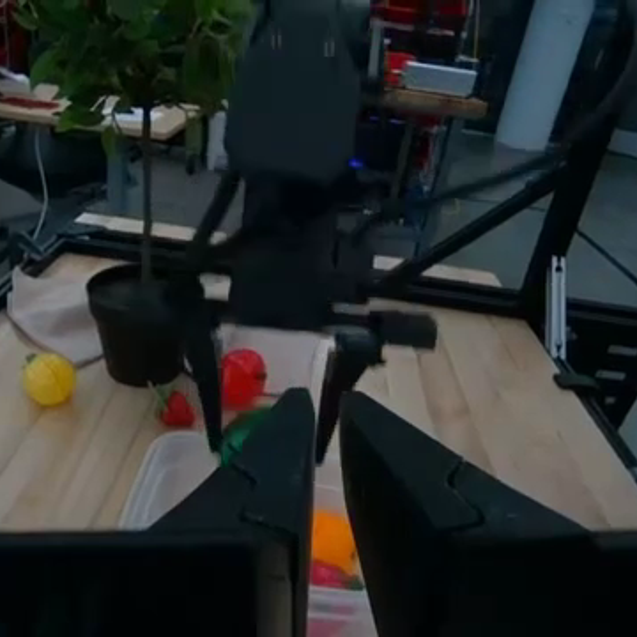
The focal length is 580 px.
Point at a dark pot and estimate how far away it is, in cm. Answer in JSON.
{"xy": [138, 330], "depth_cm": 55.9}
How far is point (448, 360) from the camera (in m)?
0.75
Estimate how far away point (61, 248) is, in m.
0.87
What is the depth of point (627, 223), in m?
4.74
